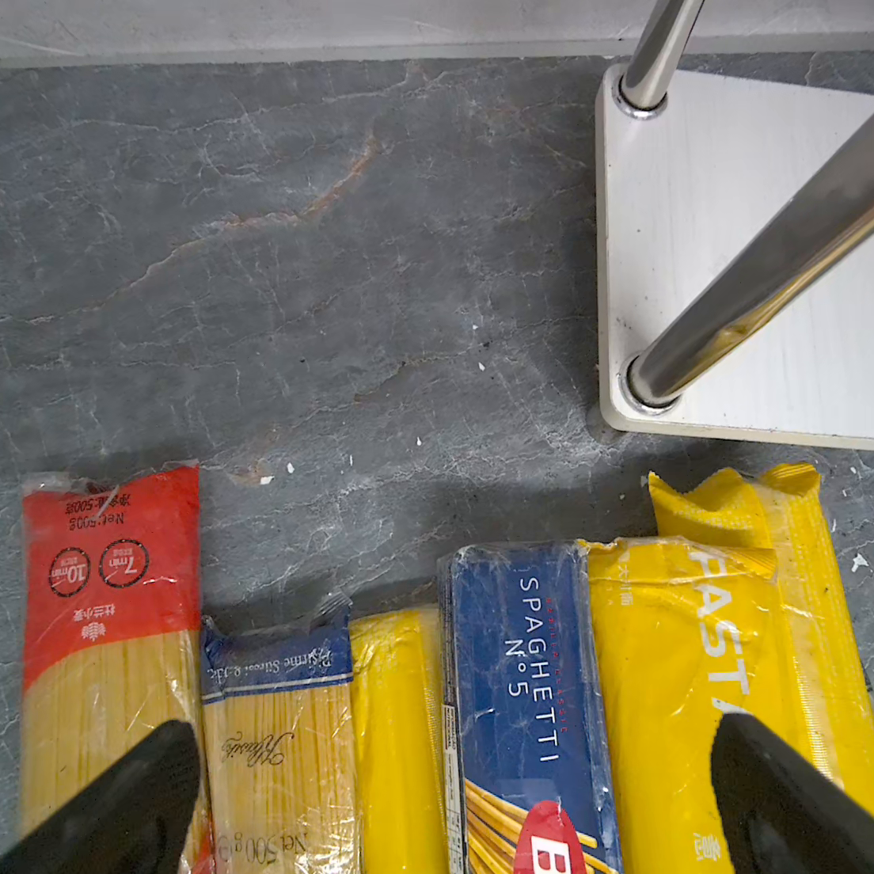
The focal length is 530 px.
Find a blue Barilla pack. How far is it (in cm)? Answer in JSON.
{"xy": [535, 853], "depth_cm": 20.4}
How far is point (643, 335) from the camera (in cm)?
26.0
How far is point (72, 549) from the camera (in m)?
0.245
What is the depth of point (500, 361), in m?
0.322
